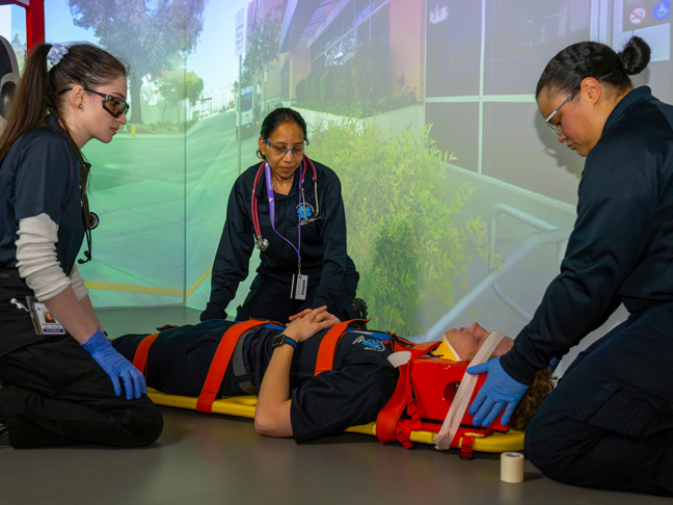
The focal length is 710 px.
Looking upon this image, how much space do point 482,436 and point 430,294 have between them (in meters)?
1.90

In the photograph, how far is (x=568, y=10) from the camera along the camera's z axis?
3306 millimetres

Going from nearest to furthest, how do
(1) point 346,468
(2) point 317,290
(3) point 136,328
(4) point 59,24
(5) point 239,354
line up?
1. (1) point 346,468
2. (5) point 239,354
3. (2) point 317,290
4. (3) point 136,328
5. (4) point 59,24

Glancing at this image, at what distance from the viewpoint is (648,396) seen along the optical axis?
6.28 ft

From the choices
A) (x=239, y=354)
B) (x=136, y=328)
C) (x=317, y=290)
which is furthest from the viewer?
(x=136, y=328)

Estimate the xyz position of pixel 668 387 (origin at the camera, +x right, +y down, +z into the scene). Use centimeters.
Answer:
(88, 36, 190)

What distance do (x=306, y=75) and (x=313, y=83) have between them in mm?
117

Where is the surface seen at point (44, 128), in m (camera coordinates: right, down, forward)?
(-0.91, -0.39, 2.20)

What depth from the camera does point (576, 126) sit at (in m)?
2.13

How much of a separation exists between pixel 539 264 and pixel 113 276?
4035 millimetres

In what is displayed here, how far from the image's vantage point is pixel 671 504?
1.89 m

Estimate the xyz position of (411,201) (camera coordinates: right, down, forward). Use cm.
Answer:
(44, -30, 419)

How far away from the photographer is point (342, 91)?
15.5 ft

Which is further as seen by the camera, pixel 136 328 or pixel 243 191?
pixel 136 328

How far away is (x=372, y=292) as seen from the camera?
4502 millimetres

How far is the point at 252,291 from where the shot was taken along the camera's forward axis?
3.62 metres

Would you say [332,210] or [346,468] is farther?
[332,210]

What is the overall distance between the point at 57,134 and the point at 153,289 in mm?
4316

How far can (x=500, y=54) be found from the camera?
362cm

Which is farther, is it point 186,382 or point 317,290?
point 317,290

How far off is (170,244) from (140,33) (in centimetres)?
187

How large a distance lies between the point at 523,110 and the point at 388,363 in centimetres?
178

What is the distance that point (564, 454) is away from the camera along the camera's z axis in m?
1.97
